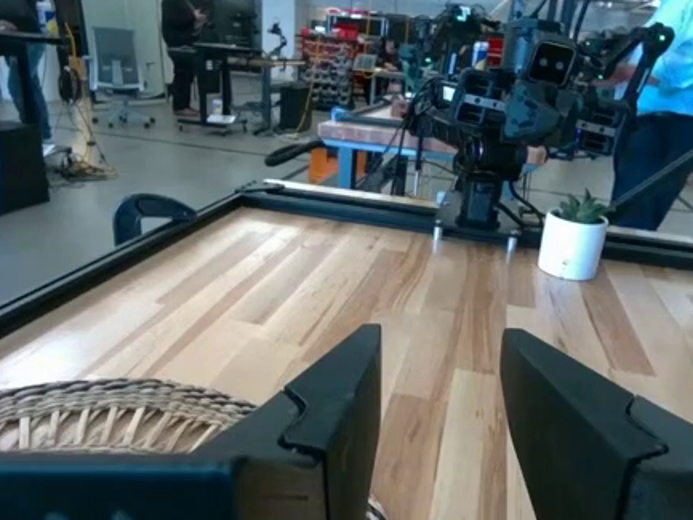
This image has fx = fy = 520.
I'd like to know the distance between pixel (608, 364) and pixel (26, 20). Measure in millimetres.
4102 millimetres
From pixel (210, 112), how far is pixel (372, 221) (millimetres)?
4440 millimetres
How far does pixel (26, 20) lie from the point of view of this shot (millimetres)?
3484 millimetres
What is the depth value of pixel (506, 452) (millimetres)?
332 millimetres
In the actual world, pixel (506, 452) is how far from pixel (224, 295) (millimetres)?
318 millimetres
For this image, determine the depth of pixel (576, 66). Measure in millimetres.
546 millimetres
